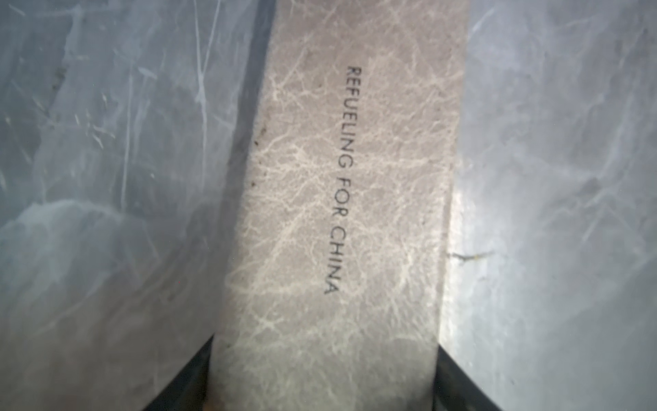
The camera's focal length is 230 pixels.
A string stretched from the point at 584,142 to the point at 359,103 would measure 10.9 cm.
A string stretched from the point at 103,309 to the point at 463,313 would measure 16.0 cm.
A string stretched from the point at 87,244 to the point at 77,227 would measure 0.9 cm.
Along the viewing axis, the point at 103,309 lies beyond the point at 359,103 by 2.2 cm.
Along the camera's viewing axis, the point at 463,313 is 9.9 cm out.
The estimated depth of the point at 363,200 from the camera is 7.8 cm.
